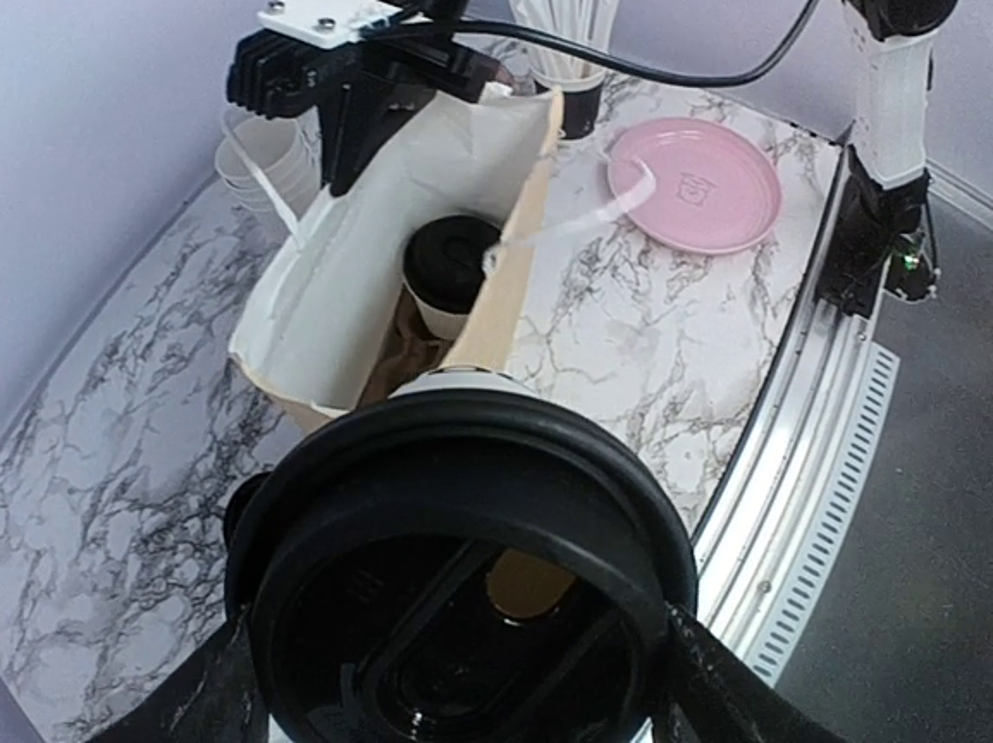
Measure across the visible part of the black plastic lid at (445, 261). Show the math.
Physical span ~ 7.1 cm
Opposite edges: (430, 302), (463, 215)
Apparent span = sqrt((463 - 430)**2 + (302 - 215)**2) = 93 px
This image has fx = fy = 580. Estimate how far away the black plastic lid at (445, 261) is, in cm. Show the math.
Distance = focal length * physical span / apparent span = 580 * 7.1 / 93 = 44.3 cm
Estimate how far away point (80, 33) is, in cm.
48.5
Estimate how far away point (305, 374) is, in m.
0.356
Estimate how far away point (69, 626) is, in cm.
47.6
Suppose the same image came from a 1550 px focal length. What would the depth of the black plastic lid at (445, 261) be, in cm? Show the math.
Distance = focal length * physical span / apparent span = 1550 * 7.1 / 93 = 118.3 cm
